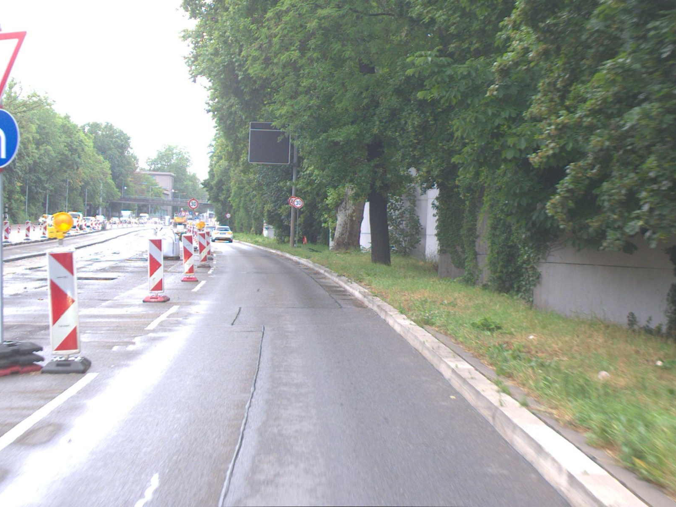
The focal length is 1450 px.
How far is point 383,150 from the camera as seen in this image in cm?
5026

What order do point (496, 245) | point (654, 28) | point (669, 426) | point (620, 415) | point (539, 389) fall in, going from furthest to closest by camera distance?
point (496, 245)
point (654, 28)
point (539, 389)
point (620, 415)
point (669, 426)

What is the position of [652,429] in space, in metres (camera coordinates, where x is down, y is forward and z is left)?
(1.10, 9.16, -1.99)

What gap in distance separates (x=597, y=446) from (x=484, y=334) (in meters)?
8.72

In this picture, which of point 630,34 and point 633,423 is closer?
point 633,423

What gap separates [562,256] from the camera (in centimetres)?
2537

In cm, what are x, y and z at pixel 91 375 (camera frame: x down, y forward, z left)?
(125, 1490, 254)

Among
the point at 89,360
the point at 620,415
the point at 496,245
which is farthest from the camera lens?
the point at 496,245

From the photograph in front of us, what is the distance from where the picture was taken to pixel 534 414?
10941 millimetres

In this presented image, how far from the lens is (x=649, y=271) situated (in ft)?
81.7

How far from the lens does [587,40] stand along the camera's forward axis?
15896 mm

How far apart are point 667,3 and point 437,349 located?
5.11 meters

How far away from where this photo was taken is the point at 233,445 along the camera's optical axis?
10.1 metres

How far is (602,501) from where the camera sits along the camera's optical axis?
24.6 feet

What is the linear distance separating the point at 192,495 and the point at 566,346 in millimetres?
9141

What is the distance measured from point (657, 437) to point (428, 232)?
5465 centimetres

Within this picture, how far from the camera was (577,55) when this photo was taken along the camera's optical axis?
1661 centimetres

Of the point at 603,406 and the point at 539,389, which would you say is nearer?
the point at 603,406

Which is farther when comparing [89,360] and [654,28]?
[89,360]

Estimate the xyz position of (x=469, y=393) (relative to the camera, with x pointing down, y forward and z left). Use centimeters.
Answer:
(128, 1332, -121)

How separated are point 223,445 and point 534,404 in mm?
2566

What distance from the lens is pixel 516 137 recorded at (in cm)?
2504

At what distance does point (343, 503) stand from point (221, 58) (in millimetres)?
70827
